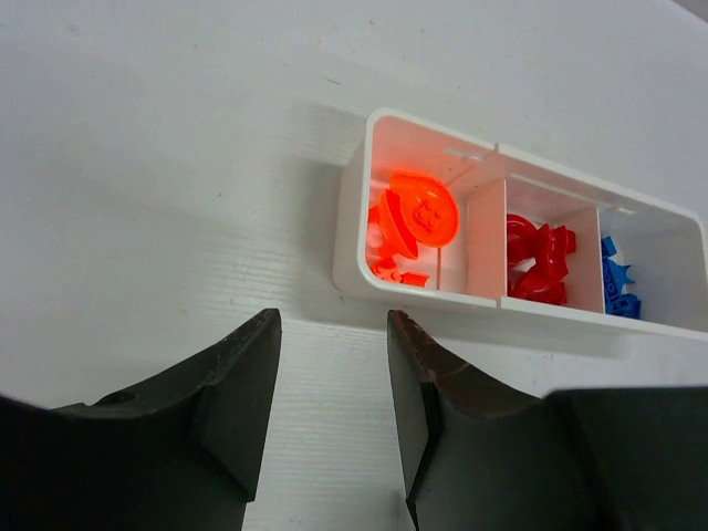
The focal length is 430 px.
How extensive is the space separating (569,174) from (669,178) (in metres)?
0.24

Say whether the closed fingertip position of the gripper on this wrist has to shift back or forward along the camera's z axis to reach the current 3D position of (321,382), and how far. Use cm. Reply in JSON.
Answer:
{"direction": "forward", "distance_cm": 9.7}

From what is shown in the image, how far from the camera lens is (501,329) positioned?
30.6cm

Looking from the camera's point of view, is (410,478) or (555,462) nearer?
(555,462)

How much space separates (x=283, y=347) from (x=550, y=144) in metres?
0.28

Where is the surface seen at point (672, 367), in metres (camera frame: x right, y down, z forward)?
(0.276, 0.084, 0.374)

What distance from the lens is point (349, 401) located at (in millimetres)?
251

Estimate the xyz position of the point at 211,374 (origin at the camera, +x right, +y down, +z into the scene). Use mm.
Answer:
(-30, 21, 88)

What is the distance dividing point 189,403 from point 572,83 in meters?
0.44

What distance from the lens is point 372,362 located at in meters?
0.26

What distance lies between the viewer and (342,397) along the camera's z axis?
24.9cm

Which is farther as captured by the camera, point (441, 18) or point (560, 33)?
point (560, 33)

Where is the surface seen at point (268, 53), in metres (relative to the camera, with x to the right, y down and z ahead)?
(-0.057, -0.139, 0.275)

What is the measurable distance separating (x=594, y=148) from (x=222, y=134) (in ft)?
1.08

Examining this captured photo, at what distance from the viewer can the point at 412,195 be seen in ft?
0.89

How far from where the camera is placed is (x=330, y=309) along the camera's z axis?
10.13 inches

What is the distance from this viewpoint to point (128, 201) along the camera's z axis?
8.82 inches

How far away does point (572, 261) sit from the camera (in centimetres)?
32.0

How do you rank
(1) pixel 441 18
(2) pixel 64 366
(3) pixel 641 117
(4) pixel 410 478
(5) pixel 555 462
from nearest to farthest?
(5) pixel 555 462
(4) pixel 410 478
(2) pixel 64 366
(1) pixel 441 18
(3) pixel 641 117

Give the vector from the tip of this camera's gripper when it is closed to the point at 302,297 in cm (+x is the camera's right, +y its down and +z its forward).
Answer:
(-2.6, -0.2, 10.2)

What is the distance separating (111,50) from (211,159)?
0.259ft

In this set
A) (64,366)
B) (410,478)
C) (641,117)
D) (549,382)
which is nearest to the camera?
(410,478)

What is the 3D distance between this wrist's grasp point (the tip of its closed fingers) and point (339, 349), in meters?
0.11

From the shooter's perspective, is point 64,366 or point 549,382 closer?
point 64,366

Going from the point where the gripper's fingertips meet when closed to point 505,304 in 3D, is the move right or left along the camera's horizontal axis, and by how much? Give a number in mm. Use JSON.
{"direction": "right", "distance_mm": 85}

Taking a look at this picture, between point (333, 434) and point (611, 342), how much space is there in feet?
0.81

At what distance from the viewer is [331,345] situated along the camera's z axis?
253 millimetres
